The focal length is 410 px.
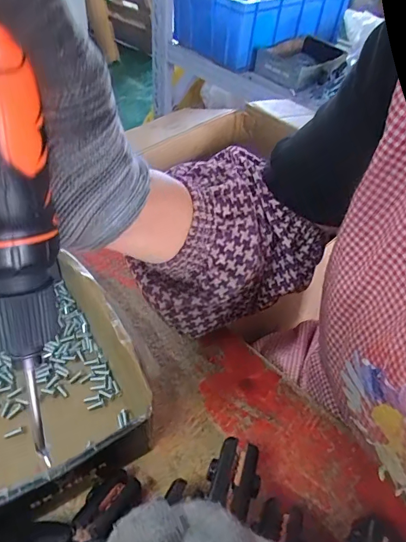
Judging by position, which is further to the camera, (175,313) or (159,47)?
(159,47)

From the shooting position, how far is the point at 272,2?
1.166m

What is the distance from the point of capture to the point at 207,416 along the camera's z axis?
329 mm

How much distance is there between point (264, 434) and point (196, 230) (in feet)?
0.569

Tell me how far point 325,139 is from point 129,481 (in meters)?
0.275

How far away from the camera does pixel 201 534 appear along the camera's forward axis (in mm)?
173

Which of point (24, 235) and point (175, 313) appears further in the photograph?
point (175, 313)

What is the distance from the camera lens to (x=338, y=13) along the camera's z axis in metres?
1.375

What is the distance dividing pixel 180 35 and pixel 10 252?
4.685ft

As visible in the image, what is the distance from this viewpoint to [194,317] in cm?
31.4

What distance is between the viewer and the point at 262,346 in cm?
50.6

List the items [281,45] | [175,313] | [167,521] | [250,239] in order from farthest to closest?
[281,45] > [175,313] > [250,239] > [167,521]

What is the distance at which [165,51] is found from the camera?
1392 millimetres

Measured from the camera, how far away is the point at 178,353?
14.36 inches

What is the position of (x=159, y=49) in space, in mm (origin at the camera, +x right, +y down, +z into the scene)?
(-148, -760, 1391)

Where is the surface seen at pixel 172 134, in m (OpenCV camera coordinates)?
(-0.058, -0.257, 0.765)

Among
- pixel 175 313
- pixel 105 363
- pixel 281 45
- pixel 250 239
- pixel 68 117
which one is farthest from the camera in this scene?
pixel 281 45

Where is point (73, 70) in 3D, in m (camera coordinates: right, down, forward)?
(-0.044, -0.069, 0.138)

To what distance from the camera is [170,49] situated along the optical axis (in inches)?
54.97

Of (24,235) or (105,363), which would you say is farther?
(105,363)

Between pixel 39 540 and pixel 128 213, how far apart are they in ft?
0.676

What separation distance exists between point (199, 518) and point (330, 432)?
179 millimetres

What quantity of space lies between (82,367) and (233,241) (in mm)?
171
